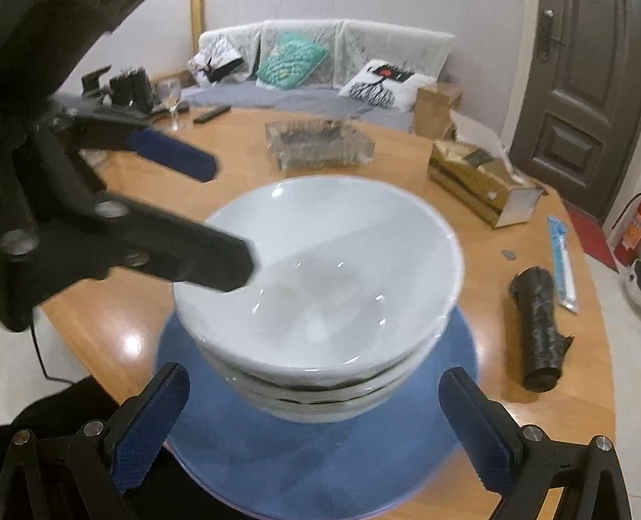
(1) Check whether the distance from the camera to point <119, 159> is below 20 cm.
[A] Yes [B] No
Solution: [B] No
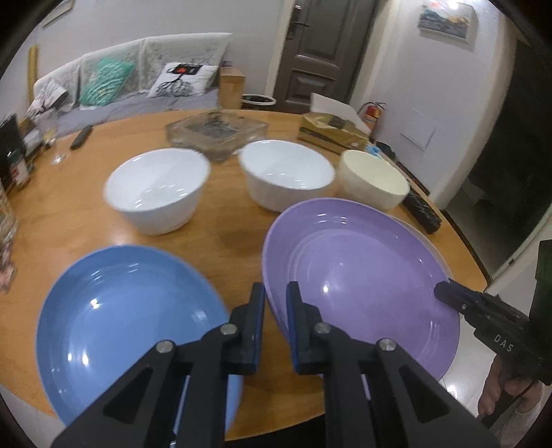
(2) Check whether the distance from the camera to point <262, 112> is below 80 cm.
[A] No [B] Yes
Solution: [B] Yes
